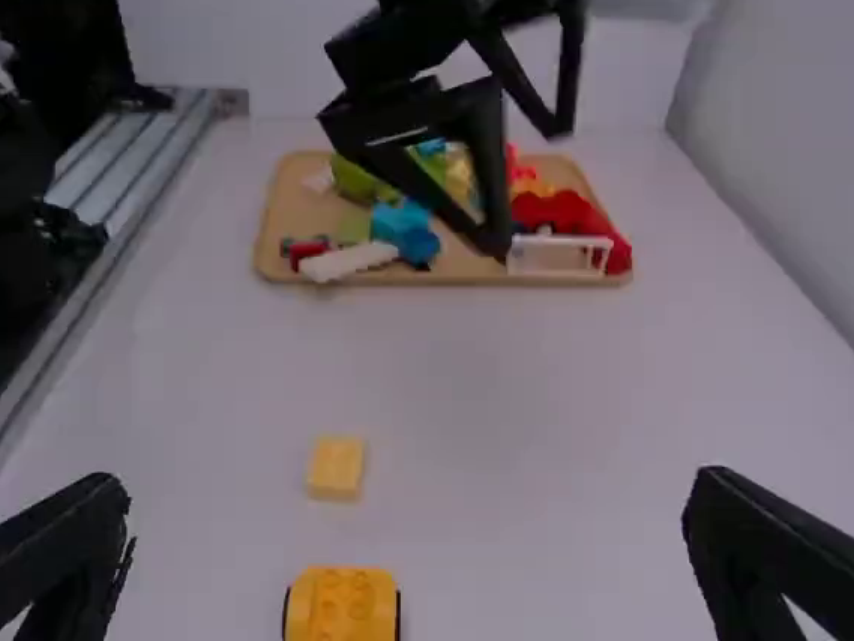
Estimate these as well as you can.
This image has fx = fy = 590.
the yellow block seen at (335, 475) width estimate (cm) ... 3.3
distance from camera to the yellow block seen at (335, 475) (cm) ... 37.8
